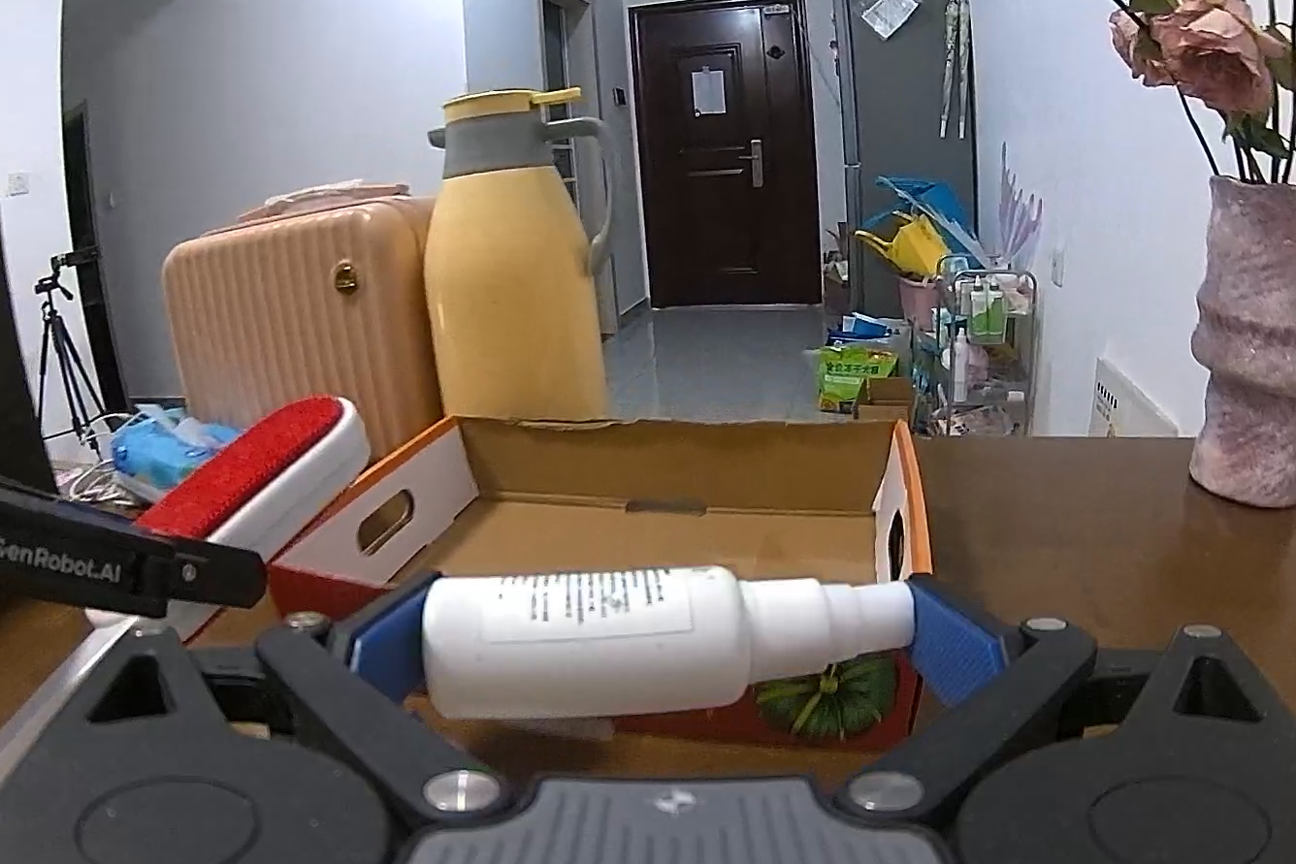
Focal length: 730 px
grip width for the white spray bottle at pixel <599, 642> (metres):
0.025
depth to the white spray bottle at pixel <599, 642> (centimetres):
11.2
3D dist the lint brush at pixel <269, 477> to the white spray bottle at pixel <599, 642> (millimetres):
161
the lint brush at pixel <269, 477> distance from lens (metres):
0.214
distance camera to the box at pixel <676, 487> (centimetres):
51.0
